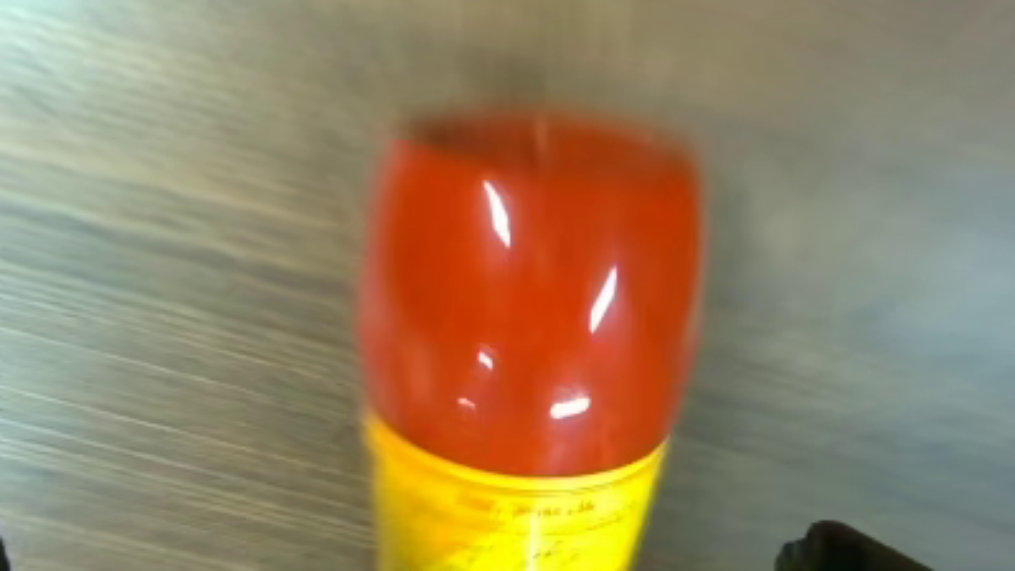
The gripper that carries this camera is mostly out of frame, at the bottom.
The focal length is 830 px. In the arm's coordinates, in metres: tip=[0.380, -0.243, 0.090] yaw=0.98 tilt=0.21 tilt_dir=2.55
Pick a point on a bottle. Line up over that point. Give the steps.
Bottle: at (529, 288)
Spot straight below the gripper: (406, 396)
Offset right in the picture ≈ 0.019 m
Offset up in the picture ≈ 0.021 m
Picture right, in the arm's axes = (cos(yaw), sin(yaw)) = (cos(0.98), sin(0.98)) = (0.557, 0.830)
Picture up, in the arm's axes = (-sin(yaw), cos(yaw)) = (-0.830, 0.557)
Move = offset right · picture right + offset up · picture up = 0.019 · (0.557, 0.830) + 0.021 · (-0.830, 0.557) = (-0.007, 0.027) m
New position = tip + move = (0.380, -0.243) + (-0.007, 0.027) = (0.373, -0.216) m
Distance to move = √((-0.007)² + 0.027²) = 0.028 m
Lined up before the move (within 0.02 m)? 0.028 ≥ 0.02, so no
